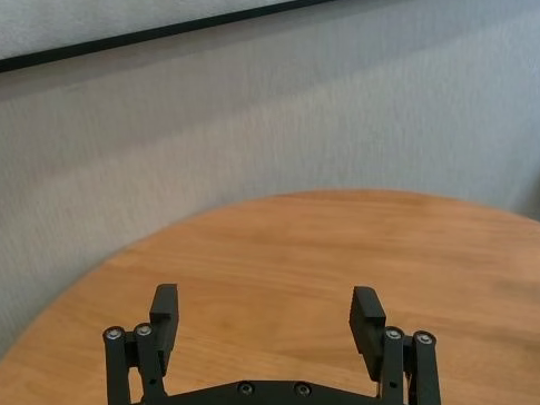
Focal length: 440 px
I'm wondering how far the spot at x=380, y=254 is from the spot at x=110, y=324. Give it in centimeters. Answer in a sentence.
The segment joining the spot at x=110, y=324 and the spot at x=380, y=254 has a length of 28.5cm.

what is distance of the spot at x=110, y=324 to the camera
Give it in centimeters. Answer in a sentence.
The spot at x=110, y=324 lies at roughly 41.8cm from the camera.

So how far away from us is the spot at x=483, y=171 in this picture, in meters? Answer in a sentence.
The distance from the camera to the spot at x=483, y=171 is 1.216m.

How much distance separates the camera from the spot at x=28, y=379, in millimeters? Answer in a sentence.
The spot at x=28, y=379 has a depth from the camera of 366mm.

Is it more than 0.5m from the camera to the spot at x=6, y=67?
Nope

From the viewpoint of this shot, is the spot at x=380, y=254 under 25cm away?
Nope

